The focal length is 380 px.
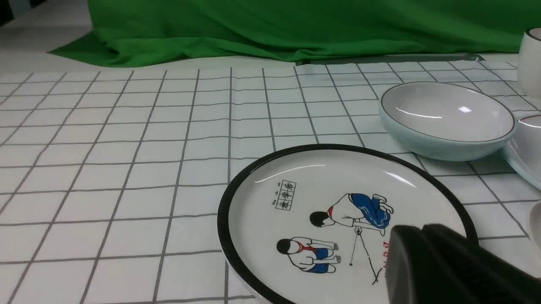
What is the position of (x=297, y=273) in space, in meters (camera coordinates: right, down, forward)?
(0.018, 0.081, 0.265)

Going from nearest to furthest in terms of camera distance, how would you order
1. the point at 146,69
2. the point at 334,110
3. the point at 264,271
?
the point at 264,271, the point at 334,110, the point at 146,69

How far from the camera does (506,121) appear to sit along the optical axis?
374 millimetres

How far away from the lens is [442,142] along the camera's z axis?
34.0cm

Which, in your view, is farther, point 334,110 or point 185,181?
point 334,110

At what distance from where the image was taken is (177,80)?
54.0cm

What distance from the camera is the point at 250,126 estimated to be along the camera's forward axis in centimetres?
43.8

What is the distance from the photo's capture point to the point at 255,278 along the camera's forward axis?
242 millimetres

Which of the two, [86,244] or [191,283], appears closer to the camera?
[191,283]

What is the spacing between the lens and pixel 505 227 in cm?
31.1

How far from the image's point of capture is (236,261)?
0.25m

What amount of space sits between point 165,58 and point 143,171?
27.8 centimetres

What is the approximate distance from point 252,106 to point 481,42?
411 mm

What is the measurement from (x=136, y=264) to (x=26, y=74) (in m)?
0.43

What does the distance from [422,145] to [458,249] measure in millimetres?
274

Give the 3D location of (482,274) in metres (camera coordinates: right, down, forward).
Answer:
(0.049, 0.028, 0.090)

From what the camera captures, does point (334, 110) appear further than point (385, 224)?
Yes

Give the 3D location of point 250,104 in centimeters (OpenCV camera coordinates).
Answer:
(-2.7, -6.6, 48.2)

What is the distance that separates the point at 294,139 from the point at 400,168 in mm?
122

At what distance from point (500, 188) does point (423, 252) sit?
0.31 metres

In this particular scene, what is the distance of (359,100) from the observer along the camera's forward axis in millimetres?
492

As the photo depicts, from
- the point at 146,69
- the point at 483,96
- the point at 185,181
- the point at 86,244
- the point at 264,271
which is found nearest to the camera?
the point at 264,271

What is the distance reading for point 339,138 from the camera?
42.0 centimetres
